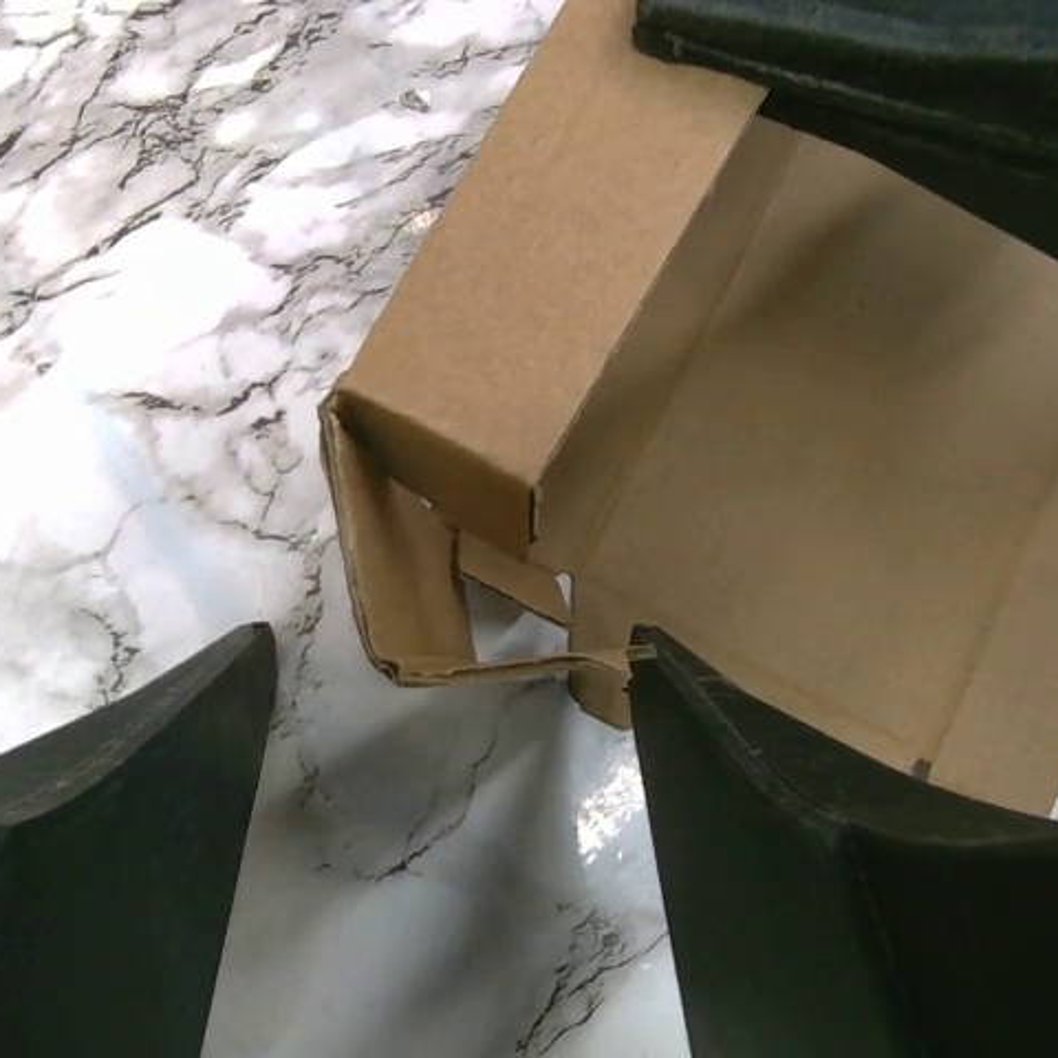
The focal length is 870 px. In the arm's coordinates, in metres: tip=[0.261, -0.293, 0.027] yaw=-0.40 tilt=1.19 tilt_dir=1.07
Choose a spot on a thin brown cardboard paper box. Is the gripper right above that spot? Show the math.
Thin brown cardboard paper box: at (704, 369)
Going straight down, the gripper lands at: (449, 648)
Gap right in the image ≈ 0.054 m
Gap up in the image ≈ 0.061 m
Image right, in the arm's axes = (cos(yaw), sin(yaw)) = (cos(-0.40), sin(-0.40)) = (0.921, -0.389)
Image up, in the arm's axes = (-sin(yaw), cos(yaw)) = (0.389, 0.921)
Move = gap right × image right + gap up × image up = 0.054 × (0.921, -0.389) + 0.061 × (0.389, 0.921) = (0.073, 0.035) m
Target = tip + move = (0.261, -0.293) + (0.073, 0.035) = (0.334, -0.258) m
Length of the move = √(0.073² + 0.035²) = 0.081 m
Lined up (within 0.02 m)? 0.081 ≥ 0.02, so no
